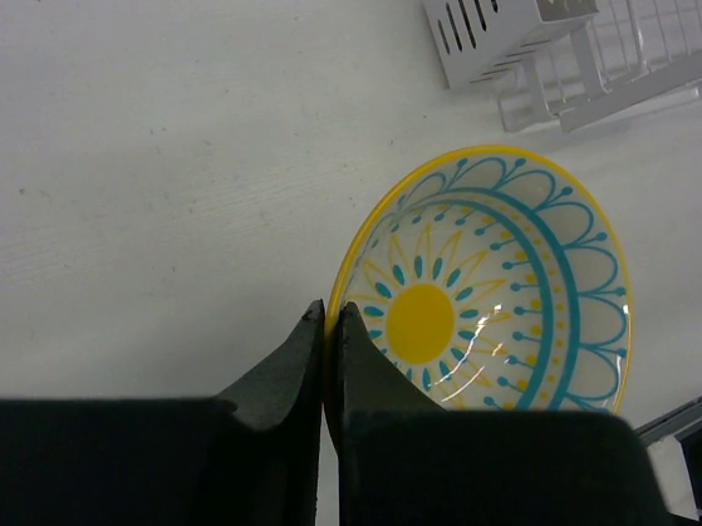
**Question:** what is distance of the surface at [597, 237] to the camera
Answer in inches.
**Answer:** 6.7 in

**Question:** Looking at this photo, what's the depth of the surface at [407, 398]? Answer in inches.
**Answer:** 3.2 in

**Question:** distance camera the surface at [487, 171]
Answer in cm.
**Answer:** 15.9 cm

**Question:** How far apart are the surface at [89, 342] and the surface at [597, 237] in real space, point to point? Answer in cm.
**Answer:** 29.9 cm

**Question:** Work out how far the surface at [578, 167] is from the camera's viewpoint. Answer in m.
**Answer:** 0.449 m

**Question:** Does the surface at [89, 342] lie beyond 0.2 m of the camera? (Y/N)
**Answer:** Y

